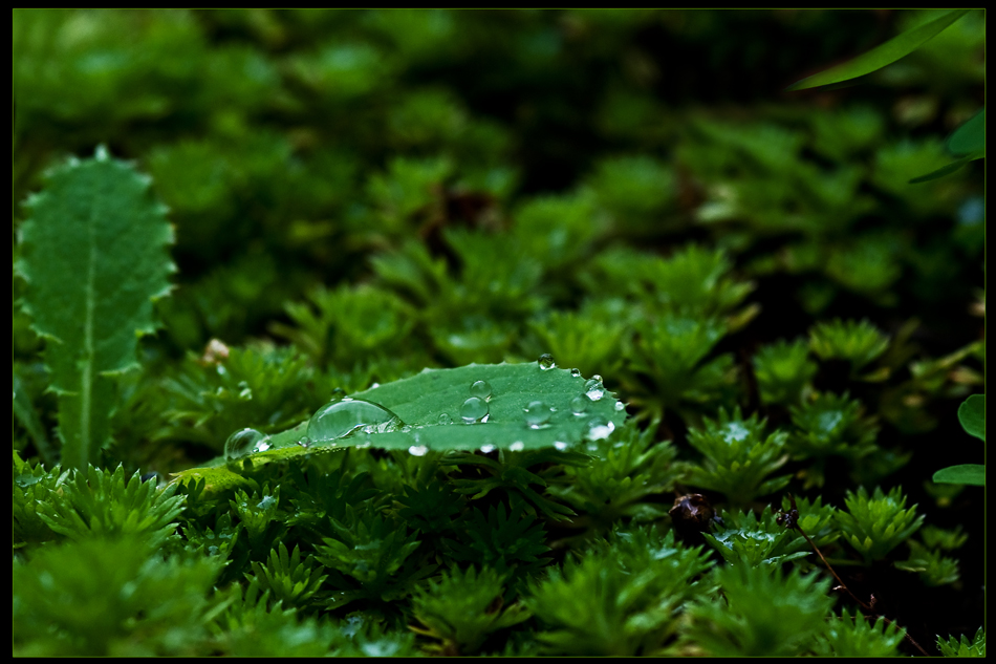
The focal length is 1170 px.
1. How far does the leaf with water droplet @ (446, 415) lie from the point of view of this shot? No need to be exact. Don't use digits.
One hundred thirty-four millimetres
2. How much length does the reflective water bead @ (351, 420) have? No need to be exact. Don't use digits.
Eleven millimetres
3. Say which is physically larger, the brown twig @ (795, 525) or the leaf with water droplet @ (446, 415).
The leaf with water droplet
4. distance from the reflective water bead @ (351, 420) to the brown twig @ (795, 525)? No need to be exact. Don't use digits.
Fifty-three millimetres
